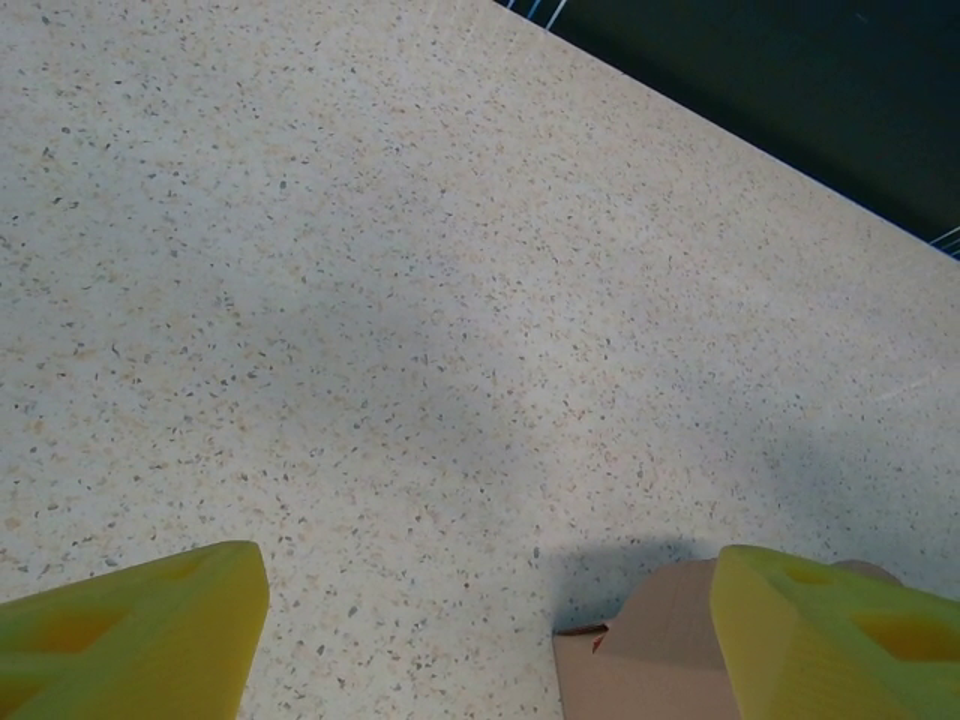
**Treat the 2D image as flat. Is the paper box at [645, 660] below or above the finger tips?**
In the 2D image, the paper box at [645, 660] is below the finger tips.

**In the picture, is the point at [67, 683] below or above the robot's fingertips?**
In the picture, the point at [67, 683] is below the robot's fingertips.

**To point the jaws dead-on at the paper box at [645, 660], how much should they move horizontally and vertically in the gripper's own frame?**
Shift 5.7 centimeters right and 11.8 centimeters down.

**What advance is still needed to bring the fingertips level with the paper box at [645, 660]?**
Approx. 7.0 centimeters.

